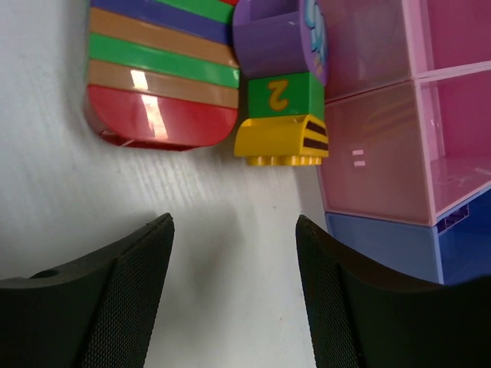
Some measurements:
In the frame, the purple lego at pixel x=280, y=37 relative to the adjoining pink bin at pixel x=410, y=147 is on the left.
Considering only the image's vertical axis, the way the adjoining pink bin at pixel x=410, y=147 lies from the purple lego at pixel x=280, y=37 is down.
